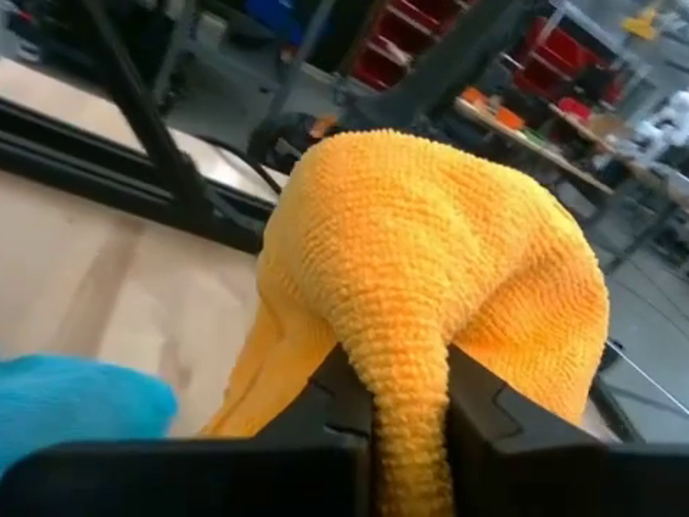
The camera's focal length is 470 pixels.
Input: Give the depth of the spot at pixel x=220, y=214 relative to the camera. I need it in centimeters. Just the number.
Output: 41.2
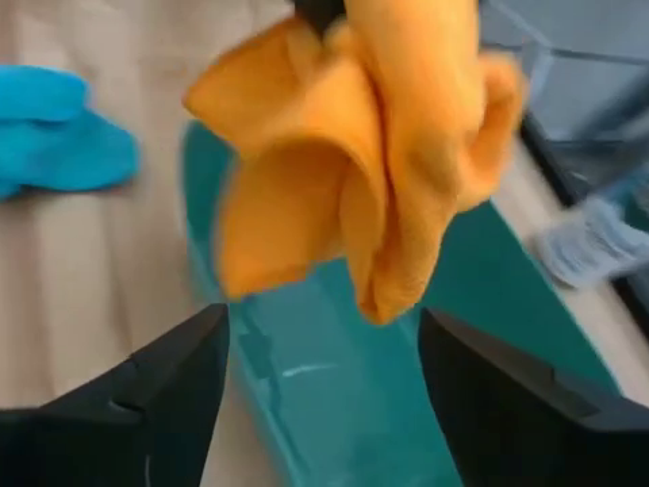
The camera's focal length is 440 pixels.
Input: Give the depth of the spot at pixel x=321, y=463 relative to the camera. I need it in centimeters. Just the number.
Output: 28.7
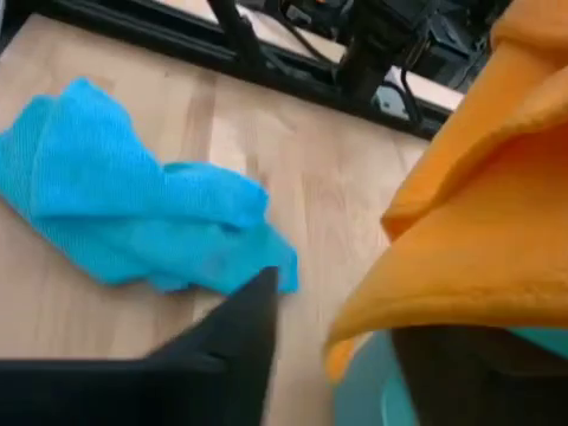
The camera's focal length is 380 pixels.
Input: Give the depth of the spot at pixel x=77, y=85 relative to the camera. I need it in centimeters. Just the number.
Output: 26.1
